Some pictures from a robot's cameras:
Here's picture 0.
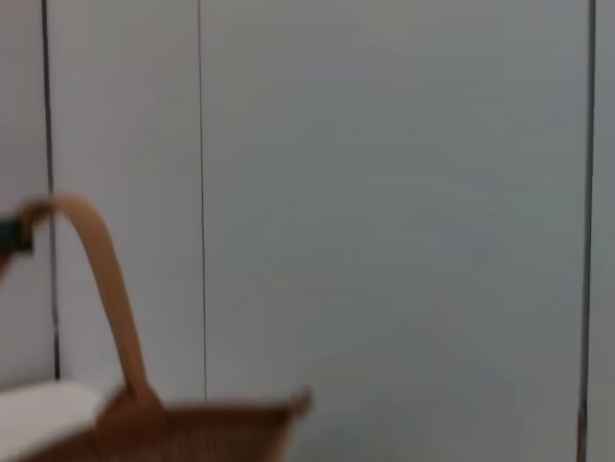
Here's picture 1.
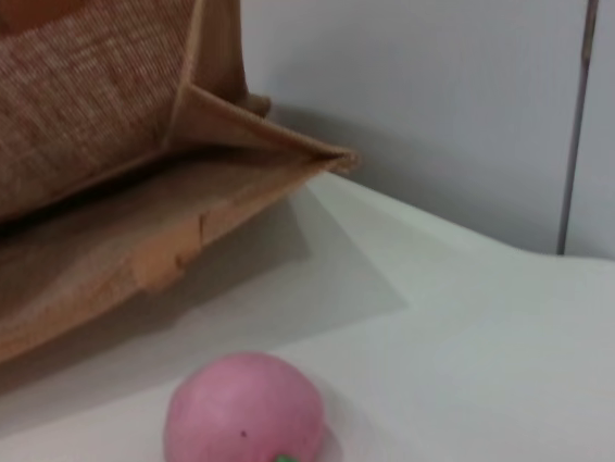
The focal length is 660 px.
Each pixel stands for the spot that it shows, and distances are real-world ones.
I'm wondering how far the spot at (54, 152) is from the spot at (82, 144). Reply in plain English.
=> Straight line: 17mm.
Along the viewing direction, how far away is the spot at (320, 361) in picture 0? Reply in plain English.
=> Somewhere near 592mm.
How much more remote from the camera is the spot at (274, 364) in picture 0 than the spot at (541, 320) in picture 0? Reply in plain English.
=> My estimate is 212mm.
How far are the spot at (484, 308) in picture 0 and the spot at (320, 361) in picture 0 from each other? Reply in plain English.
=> Estimated: 184mm.
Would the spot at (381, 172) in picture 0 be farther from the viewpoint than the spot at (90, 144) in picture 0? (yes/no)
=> No.
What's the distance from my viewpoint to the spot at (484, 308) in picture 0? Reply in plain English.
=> Roughly 458mm from the viewpoint.
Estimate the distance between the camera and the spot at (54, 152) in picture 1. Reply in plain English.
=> Around 418mm.
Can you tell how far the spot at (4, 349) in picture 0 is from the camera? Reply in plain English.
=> 978mm.
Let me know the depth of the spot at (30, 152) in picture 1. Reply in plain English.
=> Maybe 412mm.
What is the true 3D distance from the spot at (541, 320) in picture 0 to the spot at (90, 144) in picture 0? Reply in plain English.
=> My estimate is 656mm.
